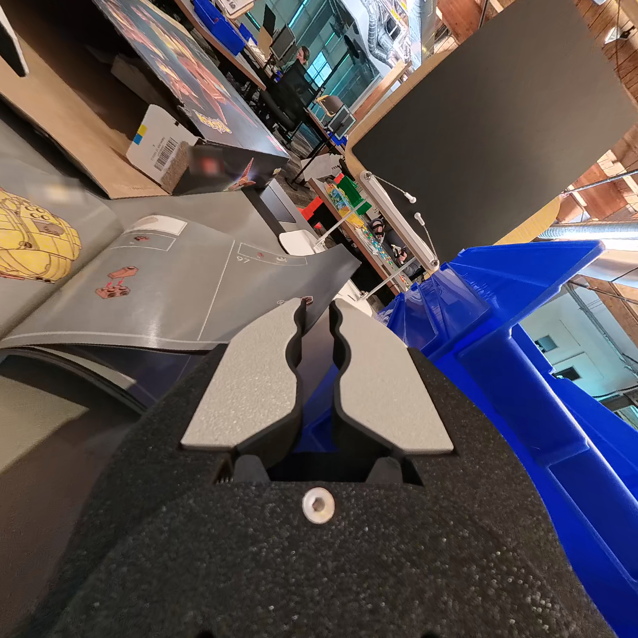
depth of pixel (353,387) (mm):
79
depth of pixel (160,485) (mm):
56
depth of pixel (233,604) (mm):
39
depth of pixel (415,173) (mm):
458
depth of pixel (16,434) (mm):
118
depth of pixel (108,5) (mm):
256
